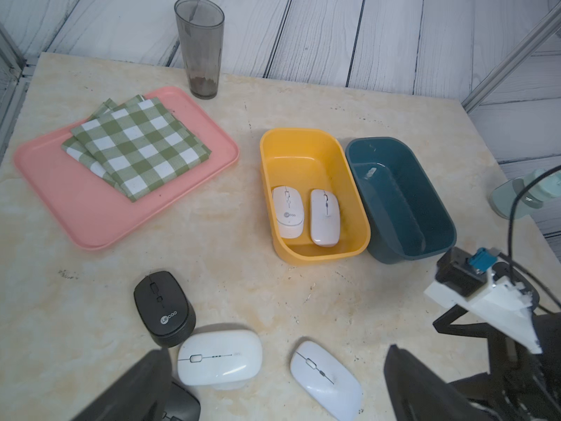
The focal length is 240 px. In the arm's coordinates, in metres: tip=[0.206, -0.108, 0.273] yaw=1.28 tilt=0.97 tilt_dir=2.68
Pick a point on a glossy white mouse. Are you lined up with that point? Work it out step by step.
Glossy white mouse: at (220, 357)
Where the gripper would land if it went straight down: (226, 353)
Error right in the picture ≈ -0.007 m
Error up in the picture ≈ -0.003 m
Picture right, in the arm's axes = (cos(yaw), sin(yaw)) = (cos(1.28), sin(1.28)) = (0.287, 0.958)
Picture up, in the arm's axes = (-sin(yaw), cos(yaw)) = (-0.958, 0.287)
Move = error right × picture right + error up × picture up = -0.007 × (0.287, 0.958) + (-0.003) × (-0.958, 0.287) = (0.001, -0.008) m
Target = tip + move = (0.206, -0.108) + (0.001, -0.008) = (0.207, -0.116) m
Length of the move = √(0.001² + (-0.008)²) = 0.008 m
Lined up (within 0.02 m)? 0.008 < 0.02, so yes
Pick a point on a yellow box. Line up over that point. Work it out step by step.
Yellow box: at (304, 162)
Where the gripper would land if it went straight down: (226, 353)
Error right in the picture ≈ 0.134 m
Error up in the picture ≈ 0.325 m
Picture right, in the arm's axes = (cos(yaw), sin(yaw)) = (cos(1.28), sin(1.28)) = (0.287, 0.958)
Picture up, in the arm's axes = (-sin(yaw), cos(yaw)) = (-0.958, 0.287)
Move = error right × picture right + error up × picture up = 0.134 × (0.287, 0.958) + 0.325 × (-0.958, 0.287) = (-0.273, 0.222) m
Target = tip + move = (0.206, -0.108) + (-0.273, 0.222) = (-0.067, 0.114) m
Length of the move = √((-0.273)² + 0.222²) = 0.352 m
Lined up to begin with (within 0.02 m)? 0.352 ≥ 0.02, so no
